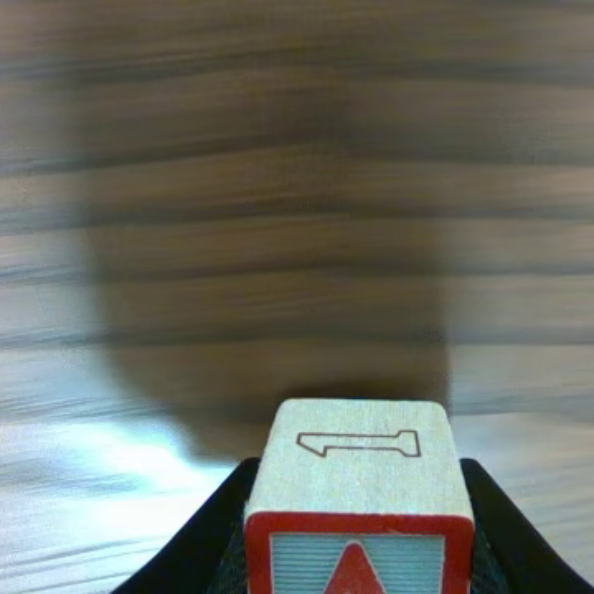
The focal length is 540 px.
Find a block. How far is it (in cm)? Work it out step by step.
Position in the image: (358, 518)
Endpoints: (251, 496), (467, 496)
Size in the image = 467 − 251 = 216 px
True size ≈ 2.8 cm
Depth = focal length × true size / size in the image = 540 × 2.8 / 216 = 7.0 cm
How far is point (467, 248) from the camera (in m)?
0.092
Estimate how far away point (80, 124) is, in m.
0.078
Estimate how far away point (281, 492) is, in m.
0.069
